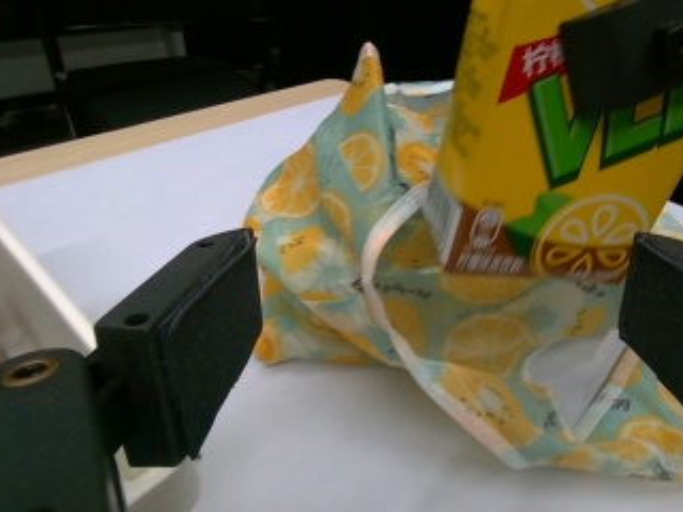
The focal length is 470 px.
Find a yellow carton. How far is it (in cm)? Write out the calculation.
Pixel: (558, 178)
Endpoints: (451, 121), (680, 173)
Apparent size = √((680 − 451)² + (173 − 121)²) = 235 px
True size ≈ 6.7 cm
Depth = focal length × true size / apparent size = 470 × 6.7 / 235 = 13.4 cm
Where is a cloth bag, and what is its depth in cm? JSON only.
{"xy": [363, 301], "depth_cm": 18.6}
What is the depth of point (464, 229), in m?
0.135
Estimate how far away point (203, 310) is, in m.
0.076
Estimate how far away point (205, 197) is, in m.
0.352
